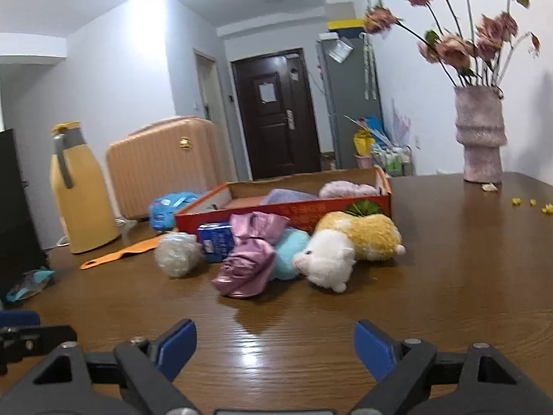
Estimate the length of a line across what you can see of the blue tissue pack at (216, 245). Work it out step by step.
Real size ≈ 5.8 cm
Edge pixels: (213, 223), (219, 262)
Size in the image = √((219 - 213)² + (262 - 223)²) = 39 px
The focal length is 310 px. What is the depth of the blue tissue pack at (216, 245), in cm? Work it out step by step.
Depth = focal length × real size / size in the image = 310 × 5.8 / 39 = 46.1 cm
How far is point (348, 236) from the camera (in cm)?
35.3
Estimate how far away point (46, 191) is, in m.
3.265
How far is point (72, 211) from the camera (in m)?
0.611
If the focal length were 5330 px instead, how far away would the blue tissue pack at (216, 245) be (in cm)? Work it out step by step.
Depth = focal length × real size / size in the image = 5330 × 5.8 / 39 = 792.7 cm
